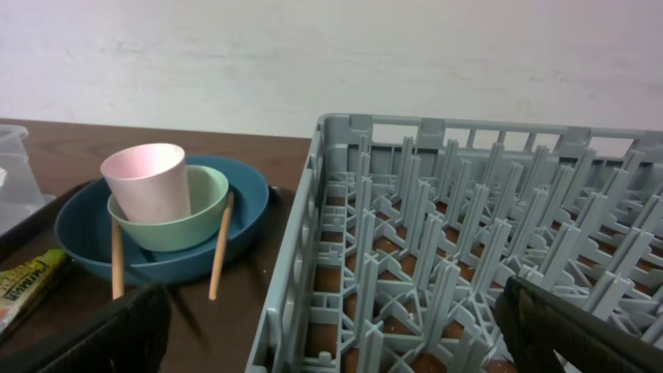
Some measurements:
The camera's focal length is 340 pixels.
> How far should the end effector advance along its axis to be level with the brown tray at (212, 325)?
Roughly 13.1 cm ahead of the tips.
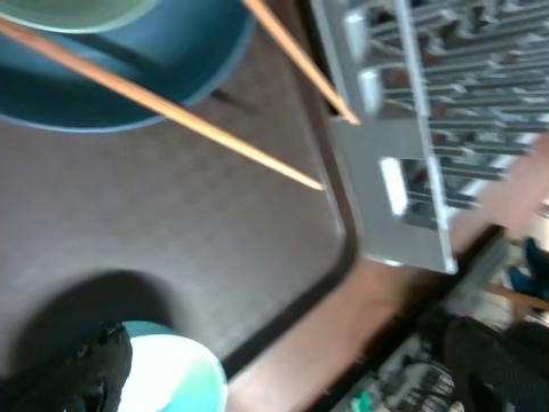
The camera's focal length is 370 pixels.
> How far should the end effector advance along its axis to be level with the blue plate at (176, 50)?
Roughly 17.6 cm ahead of the tips.
